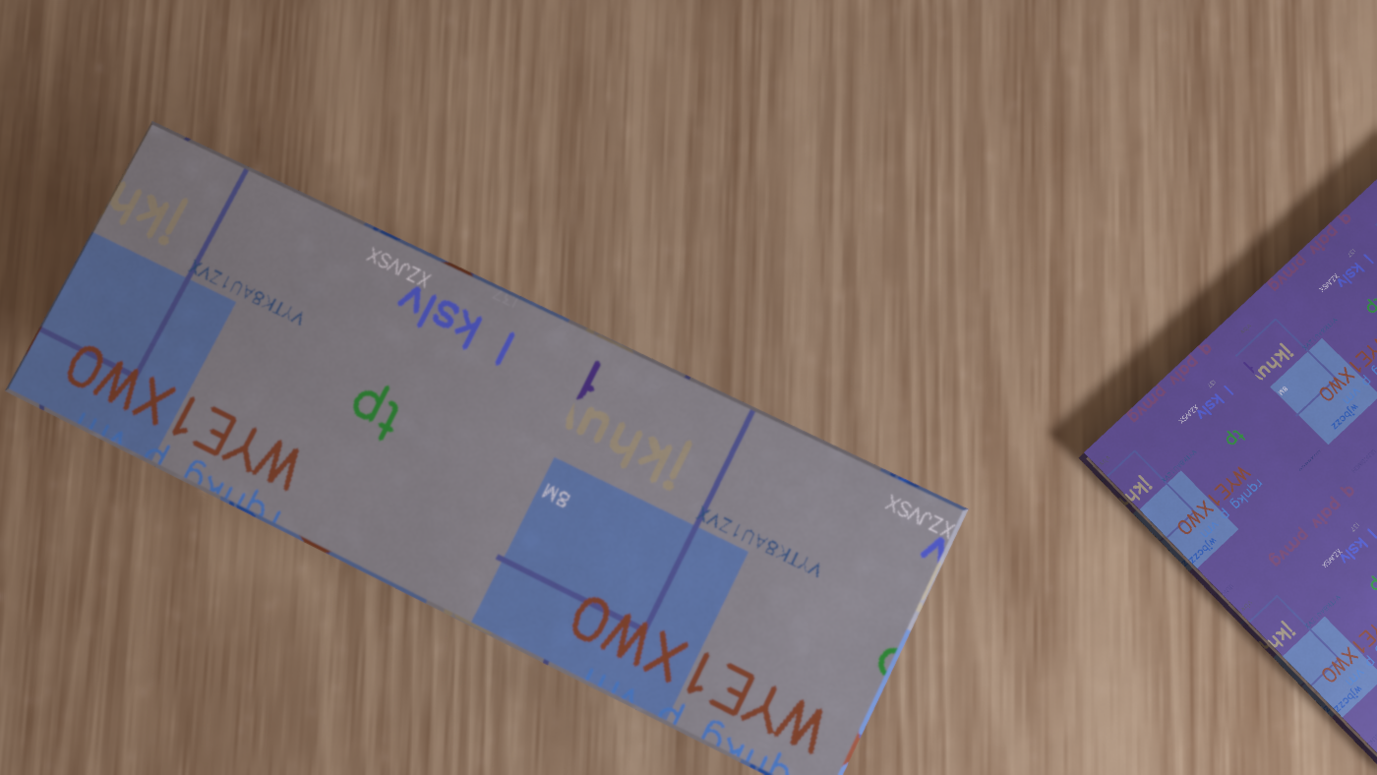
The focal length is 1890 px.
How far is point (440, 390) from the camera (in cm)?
36.9
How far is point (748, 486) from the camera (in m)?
0.361
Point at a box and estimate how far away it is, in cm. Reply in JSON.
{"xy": [491, 457], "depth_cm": 36.6}
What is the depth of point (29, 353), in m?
0.376
